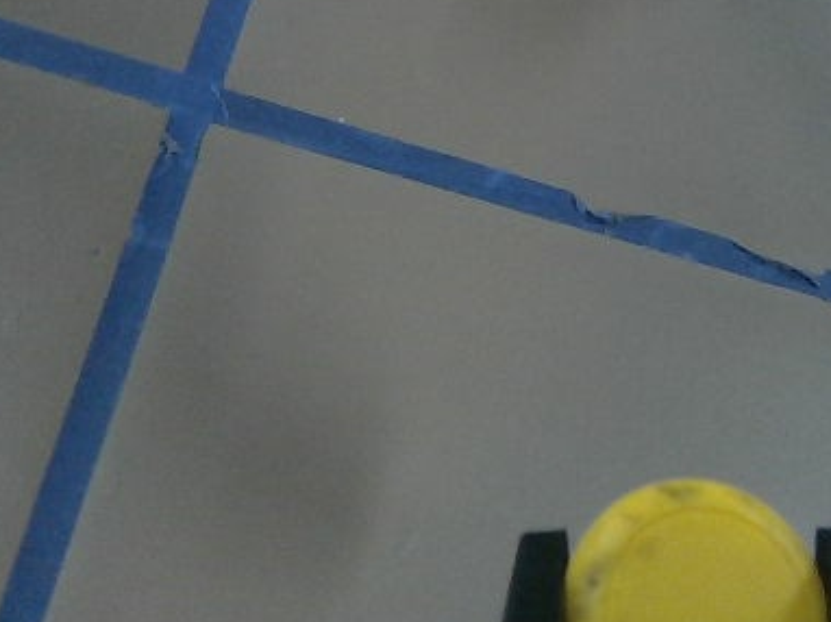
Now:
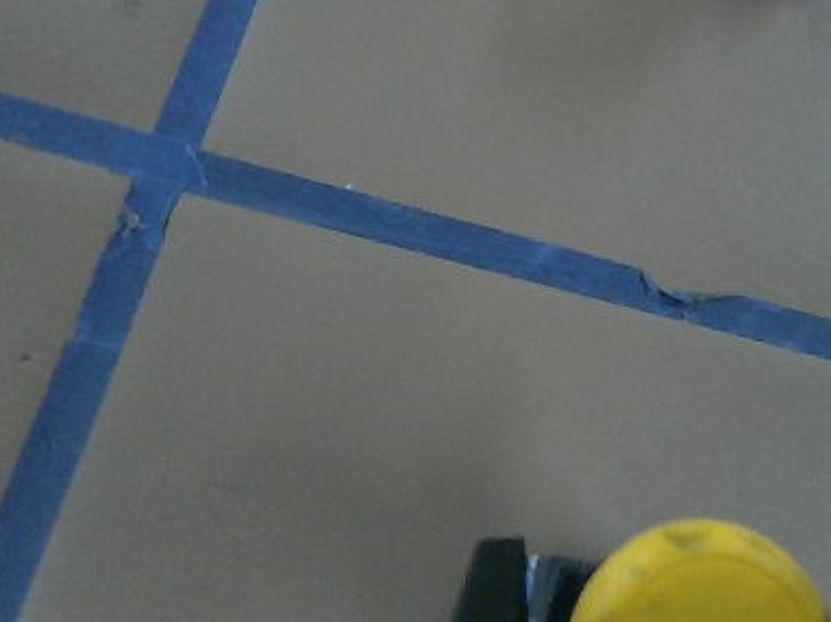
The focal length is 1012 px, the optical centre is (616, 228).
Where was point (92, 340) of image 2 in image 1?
[145, 240]
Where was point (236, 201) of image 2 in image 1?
[252, 131]
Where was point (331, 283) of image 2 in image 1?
[328, 199]
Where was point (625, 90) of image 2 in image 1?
[568, 41]
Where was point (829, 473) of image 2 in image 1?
[710, 354]
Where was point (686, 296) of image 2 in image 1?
[608, 216]
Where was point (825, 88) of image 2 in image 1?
[735, 41]
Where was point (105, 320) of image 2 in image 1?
[154, 225]
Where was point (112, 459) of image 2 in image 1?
[164, 331]
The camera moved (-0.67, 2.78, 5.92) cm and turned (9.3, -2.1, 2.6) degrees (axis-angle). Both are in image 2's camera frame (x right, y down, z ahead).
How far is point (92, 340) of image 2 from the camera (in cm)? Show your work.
Same point in image 1: (145, 240)
Lens distortion: small
With the camera's turn undone = (145, 240) rotated by (-9.3, 2.1, -2.6) degrees = (187, 425)
Shift in x = 187 - 92 = 95 px
Pixels from centre = 187 - 616 = -429 px
Depth = (focal length * move right - pixels from centre * move ahead) / shift = (1012 * (-0.67) - (-429) * 5.92) / 95 = (-678.04 - (-2539.68)) / 95 = 1861.64 / 95 = 19.6 cm
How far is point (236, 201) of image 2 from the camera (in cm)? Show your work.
Same point in image 1: (252, 131)
Lens distortion: small
With the camera's turn undone = (252, 131) rotated by (-9.3, 2.1, -2.6) degrees = (294, 311)
Shift in y = 311 - 201 = 110 px
Pixels from centre = 311 - 228 = 83 px
Depth = (focal length * move down - pixels from centre * move ahead) / shift = (1012 * 2.78 - 83 * 5.92) / 110 = (2813.36 - 491.36) / 110 = 2322 / 110 = 21.1 cm
